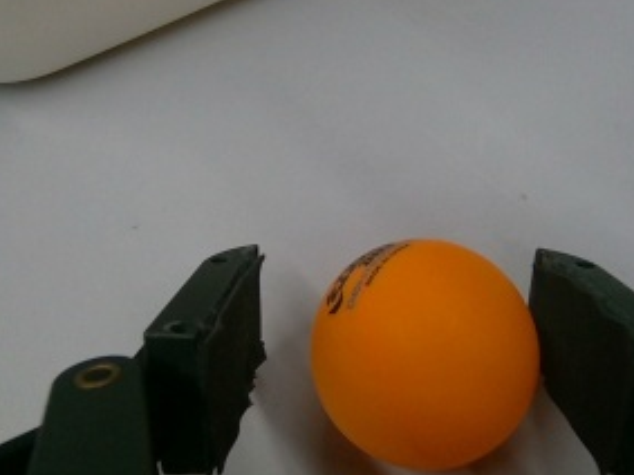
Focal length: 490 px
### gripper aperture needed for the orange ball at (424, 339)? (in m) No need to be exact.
I'd put it at 0.04 metres.

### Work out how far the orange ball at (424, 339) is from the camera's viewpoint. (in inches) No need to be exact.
I'd say 3 inches.

